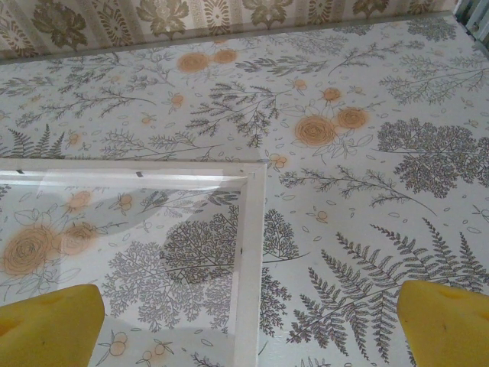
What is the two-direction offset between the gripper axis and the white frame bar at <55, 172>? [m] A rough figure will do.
left: 0.18 m; down: 0.04 m
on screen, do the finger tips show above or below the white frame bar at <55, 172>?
below
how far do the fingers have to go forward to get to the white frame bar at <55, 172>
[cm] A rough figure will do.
19 cm
